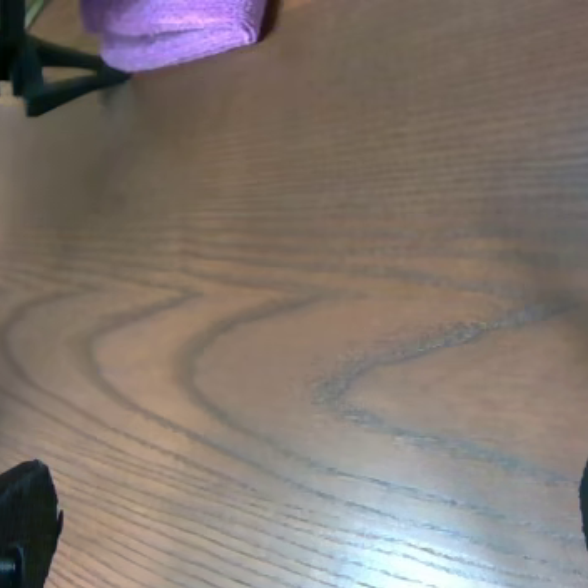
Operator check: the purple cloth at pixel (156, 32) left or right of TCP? left
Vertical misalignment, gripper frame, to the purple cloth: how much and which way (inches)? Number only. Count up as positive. +3.3
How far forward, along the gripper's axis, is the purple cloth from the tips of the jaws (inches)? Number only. 12.5
